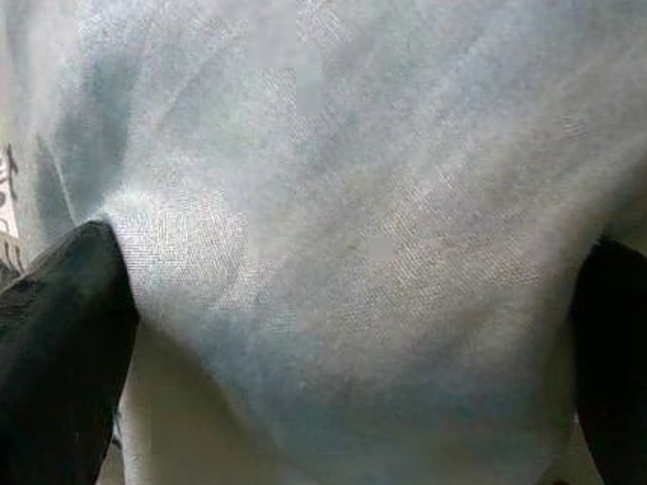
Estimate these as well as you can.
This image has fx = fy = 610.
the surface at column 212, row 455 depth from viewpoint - 10 cm
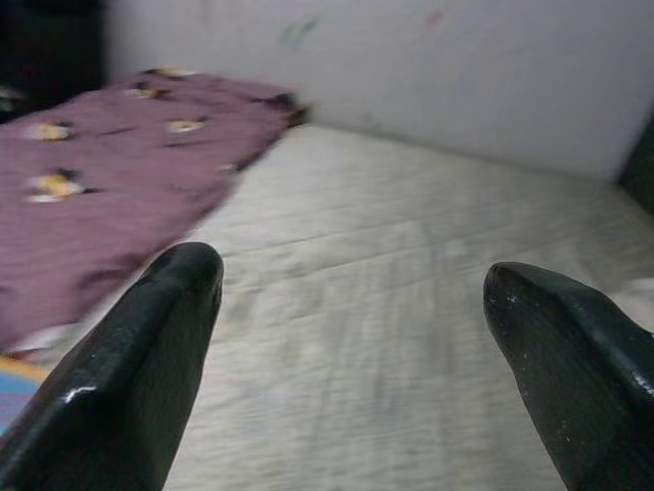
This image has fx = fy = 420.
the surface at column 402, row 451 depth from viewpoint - 47 cm
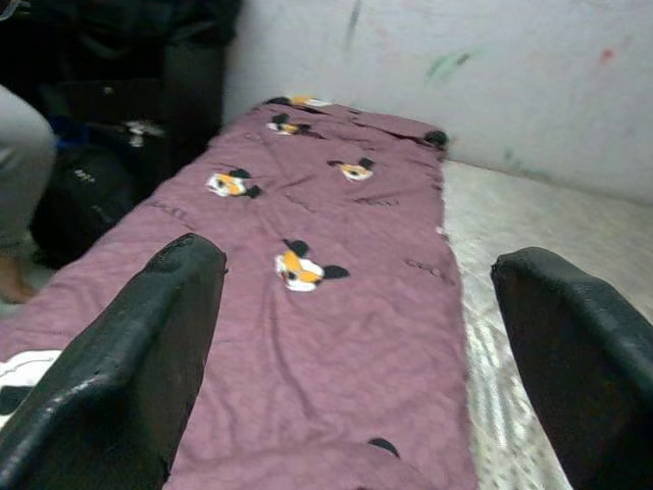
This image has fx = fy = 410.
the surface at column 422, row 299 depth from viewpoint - 67 cm
